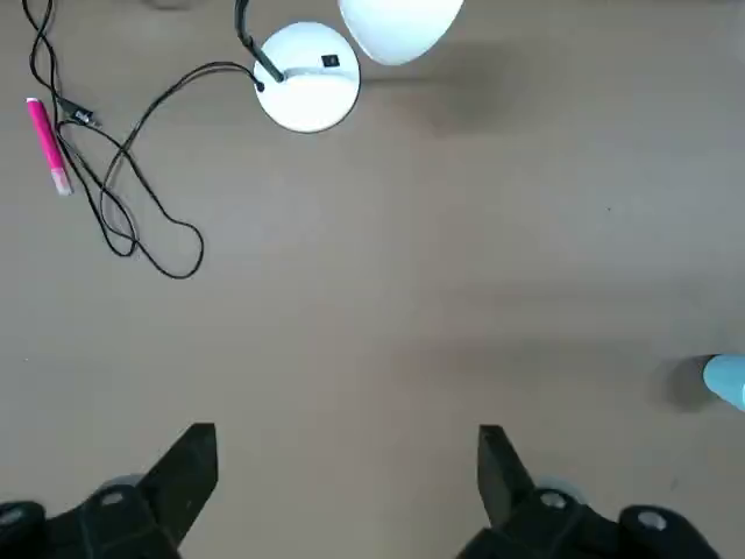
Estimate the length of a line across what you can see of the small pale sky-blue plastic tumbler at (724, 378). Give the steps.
Actual size ~ 5.8 cm
Endpoints: (724, 355), (724, 398)
Size in pixels = 398 - 355 = 43 px
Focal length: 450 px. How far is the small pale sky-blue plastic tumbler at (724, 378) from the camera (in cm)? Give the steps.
Depth = focal length * actual size / size in pixels = 450 * 5.8 / 43 = 60.7 cm
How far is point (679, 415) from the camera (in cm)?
62.2
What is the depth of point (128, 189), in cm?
62.3
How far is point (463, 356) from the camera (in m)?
0.62
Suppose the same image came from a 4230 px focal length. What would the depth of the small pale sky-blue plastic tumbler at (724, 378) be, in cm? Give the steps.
Depth = focal length * actual size / size in pixels = 4230 * 5.8 / 43 = 570.6 cm
